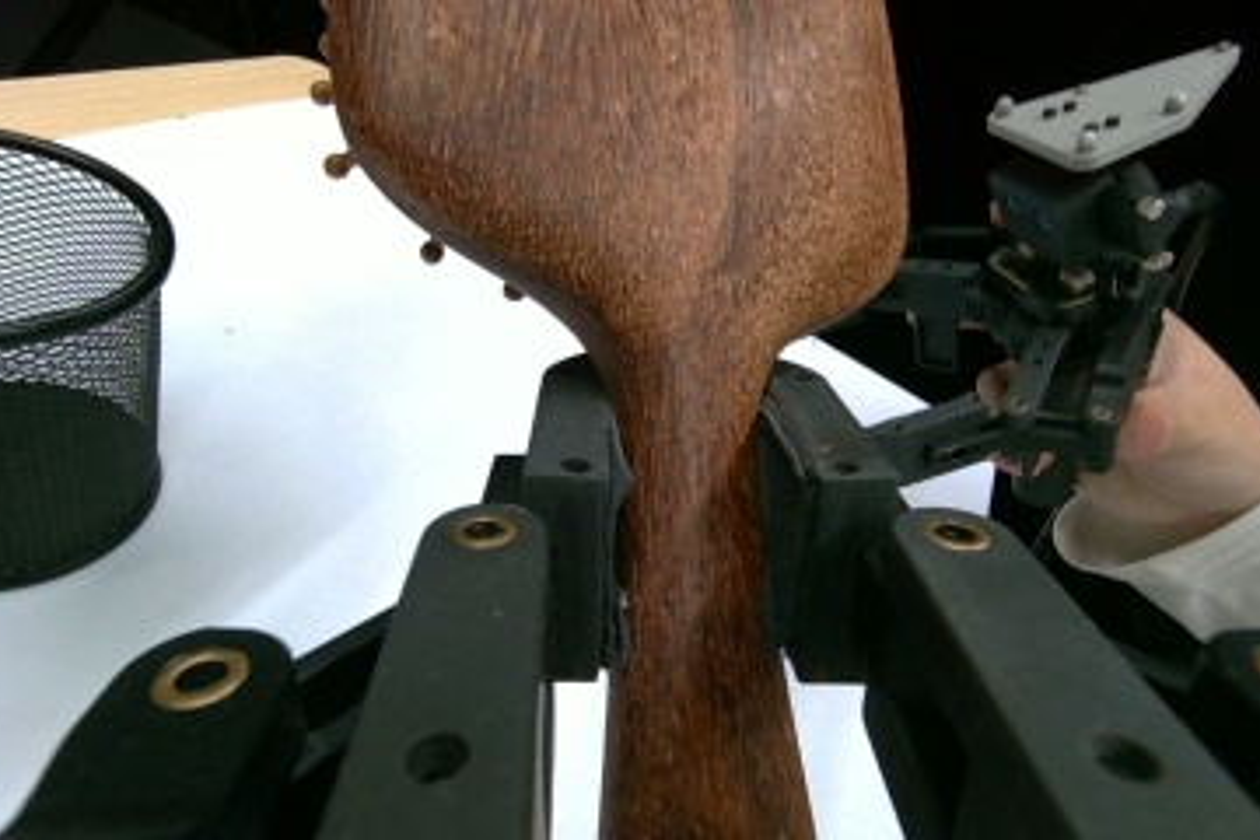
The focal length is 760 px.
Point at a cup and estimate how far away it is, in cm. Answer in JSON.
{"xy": [12, 348], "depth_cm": 16.5}
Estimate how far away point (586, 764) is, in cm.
24.5
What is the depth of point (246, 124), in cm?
44.7
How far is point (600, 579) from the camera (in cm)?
7.9
